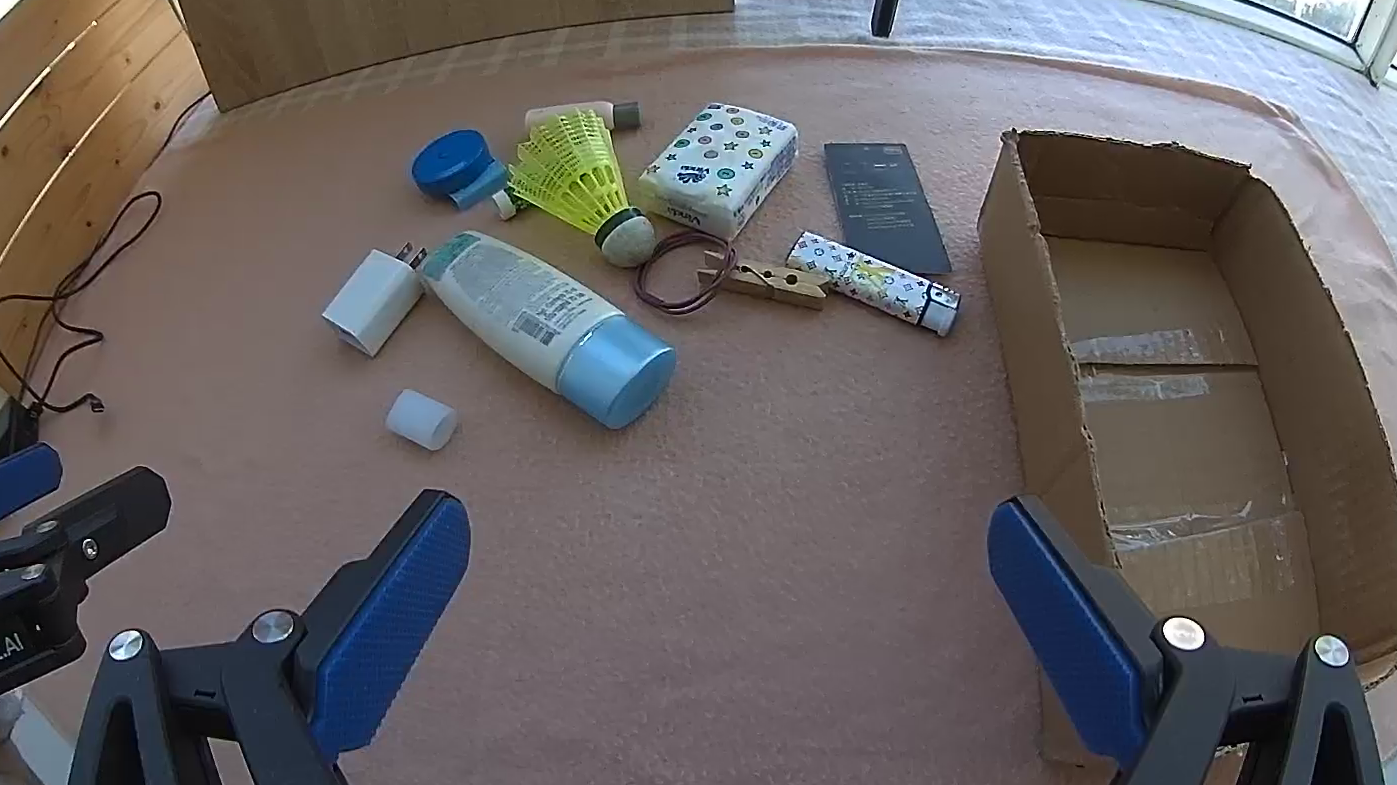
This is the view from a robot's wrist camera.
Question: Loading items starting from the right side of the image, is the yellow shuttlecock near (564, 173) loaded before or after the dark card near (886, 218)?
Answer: After.

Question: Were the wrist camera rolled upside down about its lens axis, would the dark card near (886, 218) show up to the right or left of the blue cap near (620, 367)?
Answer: Left.

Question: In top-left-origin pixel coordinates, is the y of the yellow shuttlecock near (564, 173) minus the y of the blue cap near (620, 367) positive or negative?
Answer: Negative.

